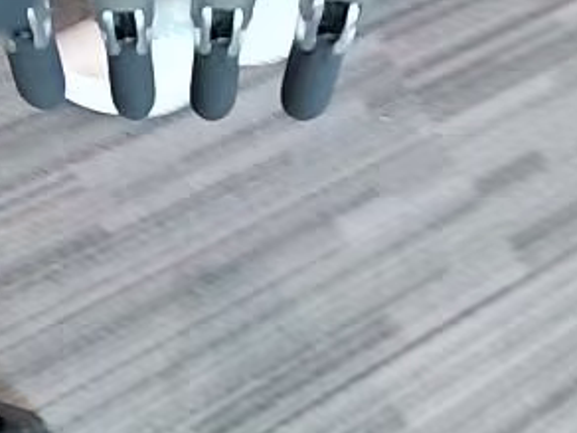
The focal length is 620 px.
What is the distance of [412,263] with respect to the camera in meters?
0.653

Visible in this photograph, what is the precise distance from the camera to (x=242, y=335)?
0.585 m

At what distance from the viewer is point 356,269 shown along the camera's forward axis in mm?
634

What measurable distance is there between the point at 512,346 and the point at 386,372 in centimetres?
13.0

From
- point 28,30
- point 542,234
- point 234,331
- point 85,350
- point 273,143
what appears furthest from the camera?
point 542,234

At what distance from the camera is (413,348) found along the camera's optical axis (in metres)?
0.634

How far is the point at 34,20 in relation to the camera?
129mm

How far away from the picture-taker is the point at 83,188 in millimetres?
565

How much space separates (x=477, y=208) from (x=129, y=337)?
375 millimetres

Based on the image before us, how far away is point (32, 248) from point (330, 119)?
328mm

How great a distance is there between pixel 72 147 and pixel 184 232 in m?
0.136

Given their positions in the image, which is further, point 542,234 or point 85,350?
point 542,234

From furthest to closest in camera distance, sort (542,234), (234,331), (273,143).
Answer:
(542,234), (273,143), (234,331)

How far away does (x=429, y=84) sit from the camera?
0.707 meters

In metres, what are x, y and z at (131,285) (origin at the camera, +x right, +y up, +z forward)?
(-0.144, -0.064, 0.562)

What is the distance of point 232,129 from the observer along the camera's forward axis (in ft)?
2.061

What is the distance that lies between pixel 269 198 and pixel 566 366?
0.325 m

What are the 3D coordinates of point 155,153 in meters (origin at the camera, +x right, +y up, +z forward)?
(-0.129, 0.062, 0.596)

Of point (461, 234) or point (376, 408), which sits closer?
point (376, 408)

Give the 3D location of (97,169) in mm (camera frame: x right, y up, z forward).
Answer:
(-181, 45, 574)

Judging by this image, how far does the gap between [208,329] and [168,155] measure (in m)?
0.171

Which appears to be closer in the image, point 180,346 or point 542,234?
point 180,346

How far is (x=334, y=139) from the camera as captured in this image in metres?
0.659
